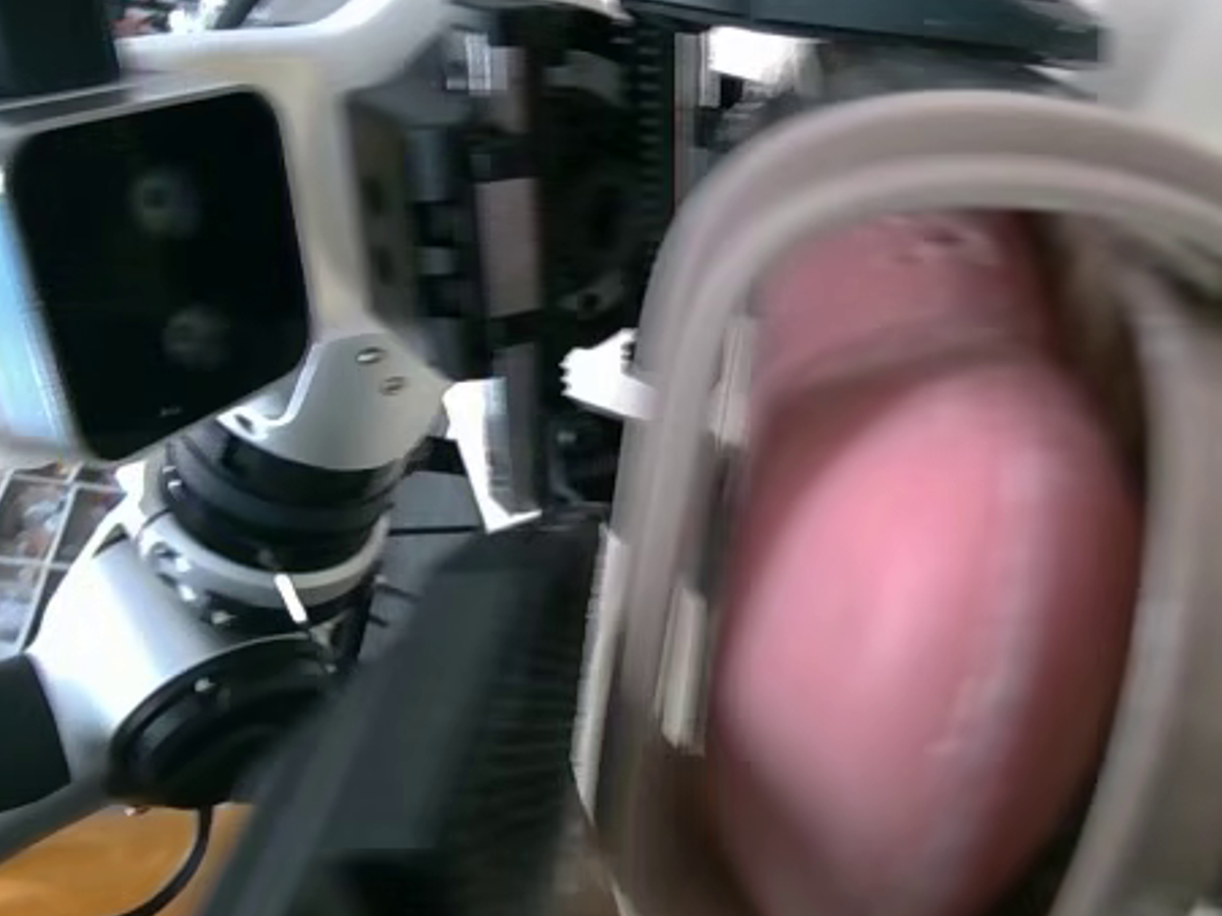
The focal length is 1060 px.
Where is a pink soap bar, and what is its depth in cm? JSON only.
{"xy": [928, 624], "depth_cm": 5.9}
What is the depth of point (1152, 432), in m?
0.061
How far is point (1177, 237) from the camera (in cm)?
6.6
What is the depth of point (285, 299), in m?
0.138
